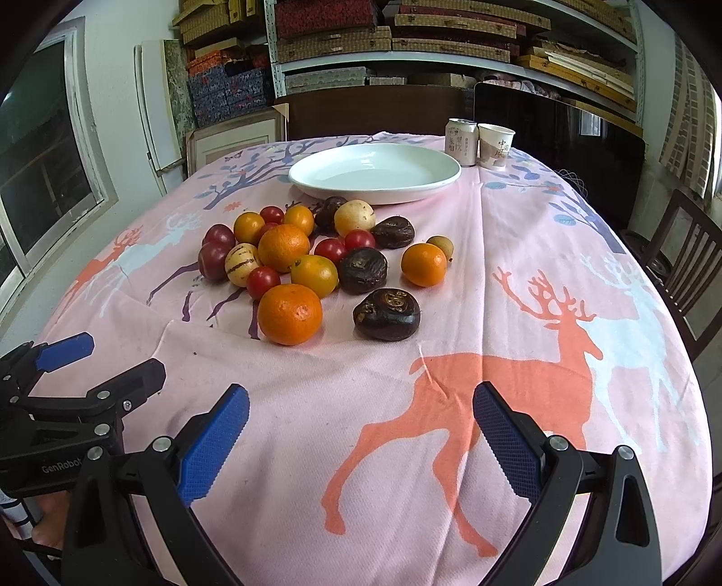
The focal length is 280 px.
If the orange at (289,310) started tipping sideways toward the paper cup, which side of the orange at (289,310), left or right as the camera sees it, would need a brace? right
To stop the paper cup from being pushed sideways into the orange at (289,310), which side of the paper cup should a stopper go on, left or right, as the camera sees it? left
In a NumPy image array indexed as img[row, col] with row 0 at the top, is the row index of the dark brown fruit at (389,314) larger than that of the paper cup? yes
A gripper starting at the camera moves straight at a fixed speed. Which of the dark brown fruit at (389,314) or the paper cup takes more time to reach? the paper cup
Sweeping upward from the bottom border of the picture, would the paper cup be reached before the dark brown fruit at (389,314)? no
